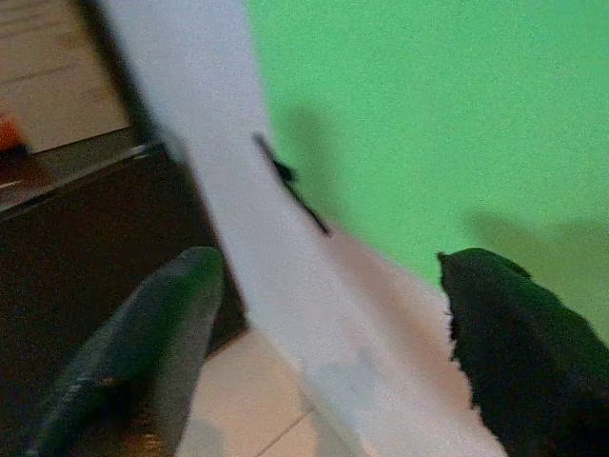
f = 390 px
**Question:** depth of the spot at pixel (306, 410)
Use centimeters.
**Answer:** Around 81.7 cm.

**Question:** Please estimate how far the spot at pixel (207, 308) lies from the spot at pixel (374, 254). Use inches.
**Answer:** Around 9.1 in.

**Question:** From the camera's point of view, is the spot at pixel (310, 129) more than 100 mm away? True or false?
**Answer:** True.

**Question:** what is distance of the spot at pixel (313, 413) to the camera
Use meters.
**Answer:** Around 0.812 m.

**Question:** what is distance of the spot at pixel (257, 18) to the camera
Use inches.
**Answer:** Around 10.6 in.

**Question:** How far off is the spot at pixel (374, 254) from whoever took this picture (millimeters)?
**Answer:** Around 302 mm.

